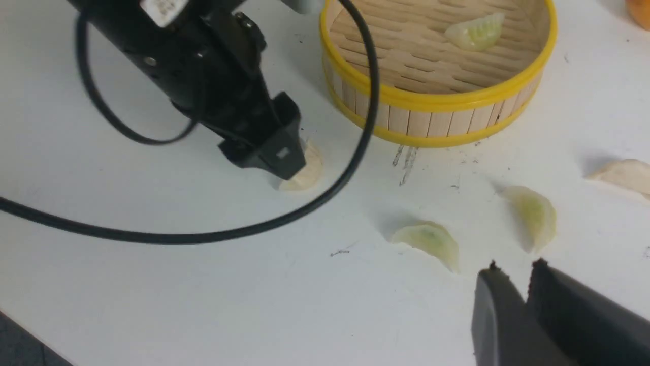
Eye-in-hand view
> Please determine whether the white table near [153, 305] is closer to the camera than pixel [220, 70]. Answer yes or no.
no
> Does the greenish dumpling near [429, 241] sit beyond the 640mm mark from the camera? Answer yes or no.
no
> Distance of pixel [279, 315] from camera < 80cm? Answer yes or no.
yes
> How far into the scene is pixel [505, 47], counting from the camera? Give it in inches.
18.1
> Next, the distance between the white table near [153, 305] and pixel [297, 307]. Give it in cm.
12.2
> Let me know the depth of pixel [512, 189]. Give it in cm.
41.4
